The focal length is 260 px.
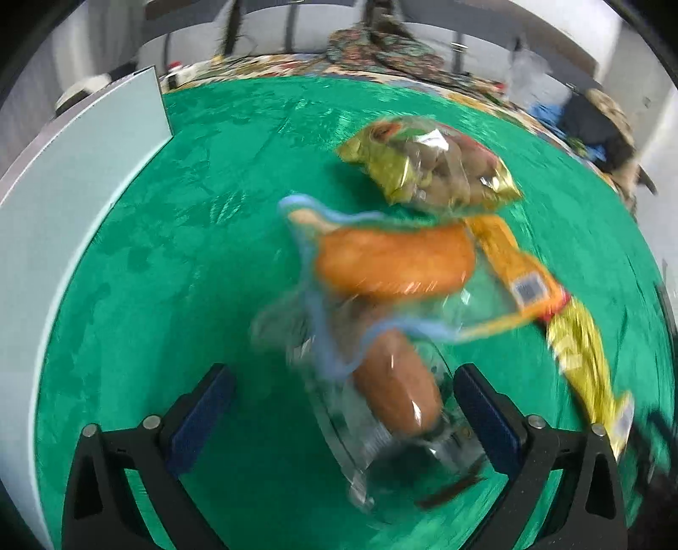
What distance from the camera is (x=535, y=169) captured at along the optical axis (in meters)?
0.249

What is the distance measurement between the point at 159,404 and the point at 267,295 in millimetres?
83

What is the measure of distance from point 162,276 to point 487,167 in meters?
0.213

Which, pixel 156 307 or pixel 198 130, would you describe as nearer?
pixel 156 307

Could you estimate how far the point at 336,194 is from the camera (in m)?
0.174

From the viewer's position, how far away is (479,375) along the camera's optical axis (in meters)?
0.093

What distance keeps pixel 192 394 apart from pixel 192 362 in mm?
38

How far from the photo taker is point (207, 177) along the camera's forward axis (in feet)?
0.586

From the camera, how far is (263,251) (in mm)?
146

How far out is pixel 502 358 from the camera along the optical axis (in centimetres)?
12.4

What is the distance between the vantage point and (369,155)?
5.64 inches

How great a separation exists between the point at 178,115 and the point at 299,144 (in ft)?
0.755

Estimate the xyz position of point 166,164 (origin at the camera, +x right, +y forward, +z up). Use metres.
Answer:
(-0.171, 0.189, 0.122)

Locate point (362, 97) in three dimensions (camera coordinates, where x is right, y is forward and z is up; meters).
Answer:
(0.027, 0.282, 0.262)

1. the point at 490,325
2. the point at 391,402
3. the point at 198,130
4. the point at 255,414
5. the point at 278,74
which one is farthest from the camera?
the point at 278,74

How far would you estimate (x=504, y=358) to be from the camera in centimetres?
12.4

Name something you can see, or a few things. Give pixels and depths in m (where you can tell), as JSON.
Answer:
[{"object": "green bedspread", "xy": [169, 253], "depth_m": 0.141}, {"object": "clear zip bag", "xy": [381, 338]}, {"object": "gold nut bag", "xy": [428, 169], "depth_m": 0.123}, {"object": "orange packet", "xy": [521, 275], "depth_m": 0.143}, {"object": "pale board", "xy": [63, 211]}, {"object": "yellow pack", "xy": [584, 360]}]

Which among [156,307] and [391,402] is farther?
[156,307]
